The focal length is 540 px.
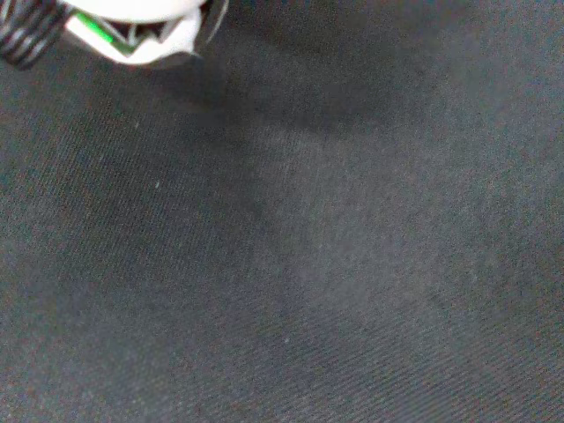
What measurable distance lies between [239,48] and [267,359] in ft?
0.247

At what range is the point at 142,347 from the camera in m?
0.096

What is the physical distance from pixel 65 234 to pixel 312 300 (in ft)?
0.160

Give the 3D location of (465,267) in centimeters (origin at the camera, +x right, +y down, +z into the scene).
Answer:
(3.8, 1.1, 11.2)

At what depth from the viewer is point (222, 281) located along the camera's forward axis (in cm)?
10.3

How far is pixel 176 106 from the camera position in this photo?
121 millimetres

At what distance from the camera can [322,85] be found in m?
0.130

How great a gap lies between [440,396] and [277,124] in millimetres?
66

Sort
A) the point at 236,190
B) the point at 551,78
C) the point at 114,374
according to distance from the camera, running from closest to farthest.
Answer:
1. the point at 114,374
2. the point at 236,190
3. the point at 551,78

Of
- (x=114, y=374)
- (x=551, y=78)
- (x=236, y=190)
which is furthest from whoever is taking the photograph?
(x=551, y=78)

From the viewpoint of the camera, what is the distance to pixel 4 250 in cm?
10.0

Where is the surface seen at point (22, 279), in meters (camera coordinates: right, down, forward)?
(-0.047, 0.012, 0.098)

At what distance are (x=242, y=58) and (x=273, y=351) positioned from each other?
0.232 ft

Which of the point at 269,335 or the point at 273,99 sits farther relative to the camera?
the point at 273,99

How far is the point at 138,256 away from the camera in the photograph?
103mm

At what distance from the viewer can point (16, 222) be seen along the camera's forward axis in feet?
0.338

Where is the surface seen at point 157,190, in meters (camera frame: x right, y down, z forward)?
(-0.026, -0.004, 0.110)

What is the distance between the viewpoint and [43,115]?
115 mm

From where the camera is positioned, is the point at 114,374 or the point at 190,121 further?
the point at 190,121

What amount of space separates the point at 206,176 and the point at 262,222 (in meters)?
0.016

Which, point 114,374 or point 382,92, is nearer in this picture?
point 114,374

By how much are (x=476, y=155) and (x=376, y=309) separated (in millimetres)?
47

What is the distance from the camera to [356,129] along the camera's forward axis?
125mm
